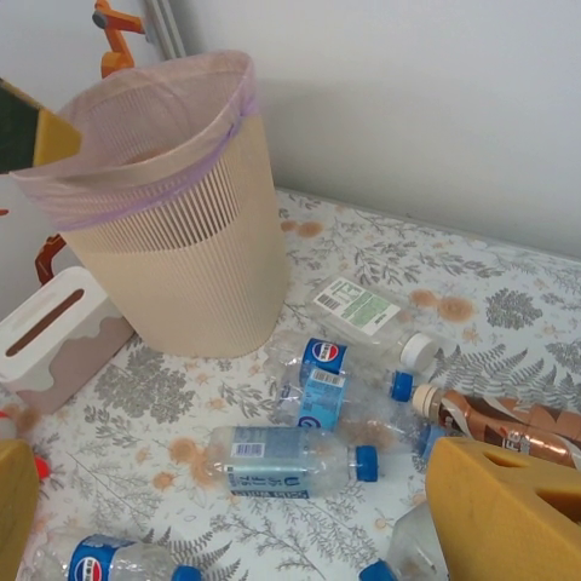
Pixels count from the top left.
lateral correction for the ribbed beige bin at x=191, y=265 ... left by 1.5 in
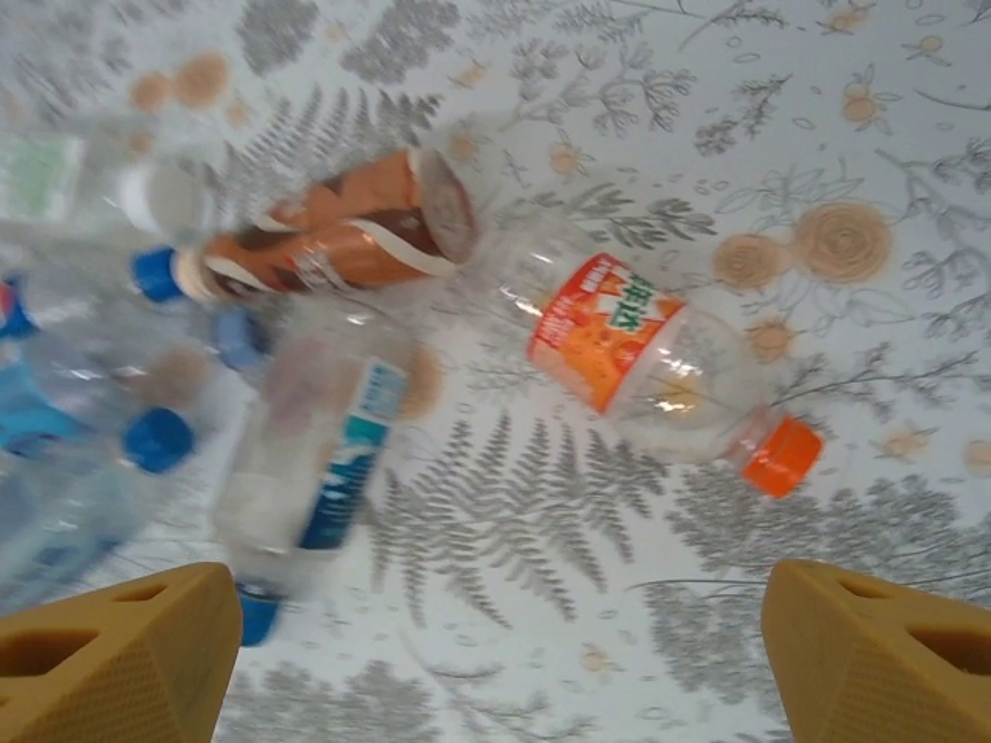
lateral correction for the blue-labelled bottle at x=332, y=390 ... left by 2.9 in
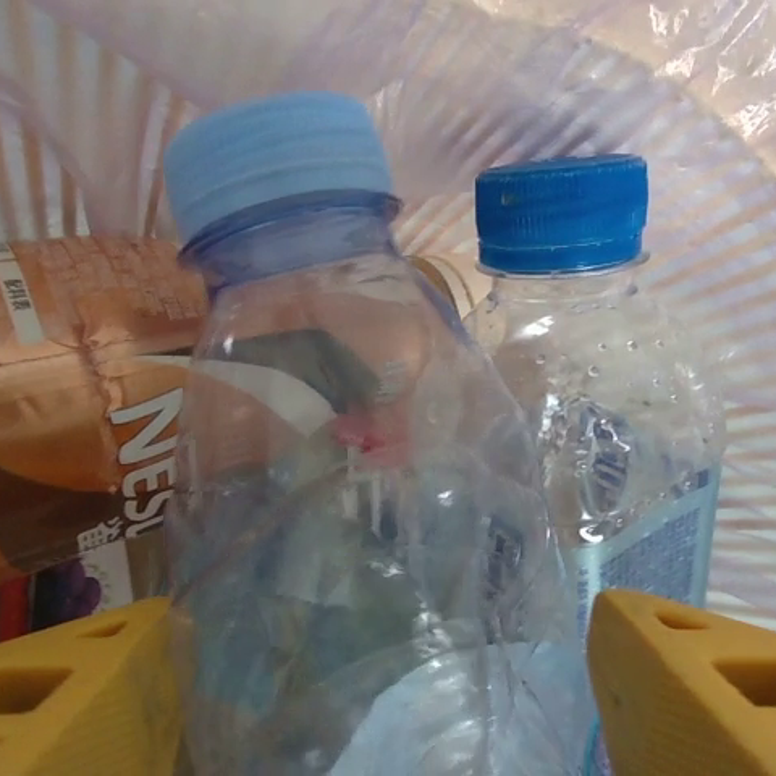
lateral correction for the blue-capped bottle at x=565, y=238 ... right by 1.3 in
